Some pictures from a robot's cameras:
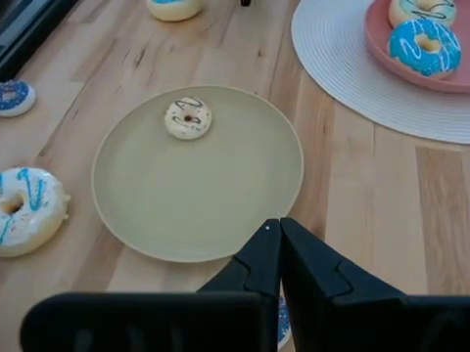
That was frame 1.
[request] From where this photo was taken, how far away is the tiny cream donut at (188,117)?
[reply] 0.335 meters
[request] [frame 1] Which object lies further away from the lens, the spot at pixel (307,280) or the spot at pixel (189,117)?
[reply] The spot at pixel (189,117)
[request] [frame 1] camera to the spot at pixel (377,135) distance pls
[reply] 0.337 meters
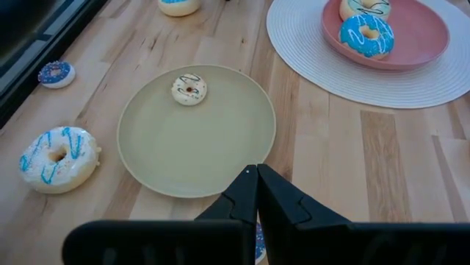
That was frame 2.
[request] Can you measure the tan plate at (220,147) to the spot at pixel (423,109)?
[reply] 0.294 meters
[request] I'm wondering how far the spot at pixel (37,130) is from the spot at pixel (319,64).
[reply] 0.424 meters
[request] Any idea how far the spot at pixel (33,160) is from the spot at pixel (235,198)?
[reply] 0.300 meters
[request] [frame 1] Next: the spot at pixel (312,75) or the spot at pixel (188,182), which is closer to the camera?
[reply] The spot at pixel (188,182)
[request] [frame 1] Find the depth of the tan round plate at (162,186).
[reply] 0.310 meters
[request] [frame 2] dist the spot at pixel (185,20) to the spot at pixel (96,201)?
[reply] 0.348 meters
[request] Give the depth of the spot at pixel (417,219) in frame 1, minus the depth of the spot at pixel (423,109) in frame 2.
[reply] -0.053 meters
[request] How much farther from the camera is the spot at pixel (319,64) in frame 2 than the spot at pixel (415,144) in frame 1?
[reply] 0.052 meters
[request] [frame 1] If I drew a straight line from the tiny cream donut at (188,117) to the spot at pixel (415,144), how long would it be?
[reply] 0.242 meters
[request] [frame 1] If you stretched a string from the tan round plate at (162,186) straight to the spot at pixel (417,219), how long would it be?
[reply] 0.242 meters
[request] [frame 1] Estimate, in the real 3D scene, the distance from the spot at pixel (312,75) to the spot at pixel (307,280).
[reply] 0.359 meters
